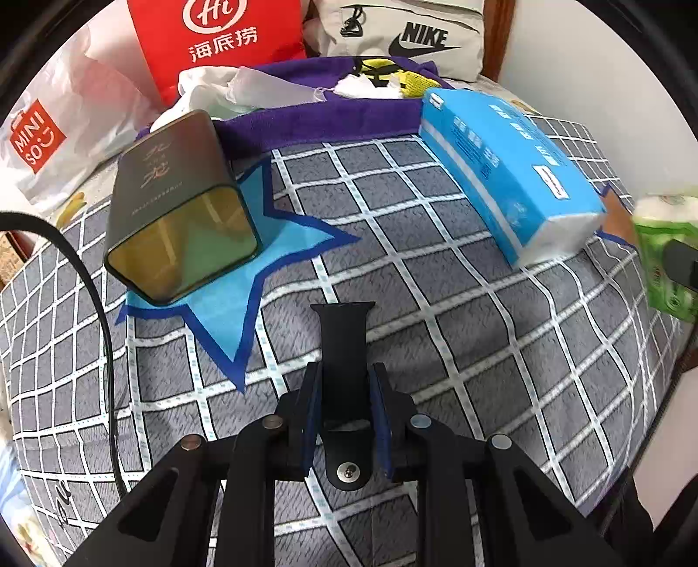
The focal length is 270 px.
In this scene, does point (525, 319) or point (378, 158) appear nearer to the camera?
point (525, 319)

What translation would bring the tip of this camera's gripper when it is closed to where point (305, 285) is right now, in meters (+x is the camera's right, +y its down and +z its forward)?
(-0.021, -0.044, 0.015)

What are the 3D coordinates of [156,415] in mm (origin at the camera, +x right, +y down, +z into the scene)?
(-103, 62, 111)

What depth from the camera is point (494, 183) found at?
0.140 m

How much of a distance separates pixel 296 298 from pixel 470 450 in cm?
11.0

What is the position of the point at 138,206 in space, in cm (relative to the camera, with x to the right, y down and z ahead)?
(-10.3, -4.8, 9.8)

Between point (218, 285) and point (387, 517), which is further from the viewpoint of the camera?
point (218, 285)

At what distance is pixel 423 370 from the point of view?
0.407ft

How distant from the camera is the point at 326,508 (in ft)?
0.320

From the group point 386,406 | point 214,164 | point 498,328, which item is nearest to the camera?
point 386,406

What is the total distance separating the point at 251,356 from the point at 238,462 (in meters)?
0.075

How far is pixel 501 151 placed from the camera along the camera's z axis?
0.411ft

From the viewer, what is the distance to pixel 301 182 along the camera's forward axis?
180 millimetres

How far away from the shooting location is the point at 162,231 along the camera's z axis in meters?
0.102

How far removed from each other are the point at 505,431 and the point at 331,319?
112 millimetres

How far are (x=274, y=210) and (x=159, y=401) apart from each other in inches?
5.54

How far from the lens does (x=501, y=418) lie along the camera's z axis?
115 mm

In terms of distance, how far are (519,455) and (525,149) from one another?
0.173 m

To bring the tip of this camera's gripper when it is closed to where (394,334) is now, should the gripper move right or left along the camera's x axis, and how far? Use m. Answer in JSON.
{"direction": "right", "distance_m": 0.025}

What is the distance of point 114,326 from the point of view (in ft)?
0.435

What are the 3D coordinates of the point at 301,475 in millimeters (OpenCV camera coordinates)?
(-12, 49, 64)

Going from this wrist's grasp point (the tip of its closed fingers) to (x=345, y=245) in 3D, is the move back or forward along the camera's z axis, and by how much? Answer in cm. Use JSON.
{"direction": "forward", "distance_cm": 2.7}

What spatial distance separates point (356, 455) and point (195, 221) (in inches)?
5.19

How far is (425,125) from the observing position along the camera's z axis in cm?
19.4

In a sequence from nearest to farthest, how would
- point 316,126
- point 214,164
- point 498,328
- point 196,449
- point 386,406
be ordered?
point 196,449, point 386,406, point 214,164, point 498,328, point 316,126

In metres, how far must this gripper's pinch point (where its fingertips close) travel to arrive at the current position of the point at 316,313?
0.034

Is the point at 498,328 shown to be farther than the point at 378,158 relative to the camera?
No
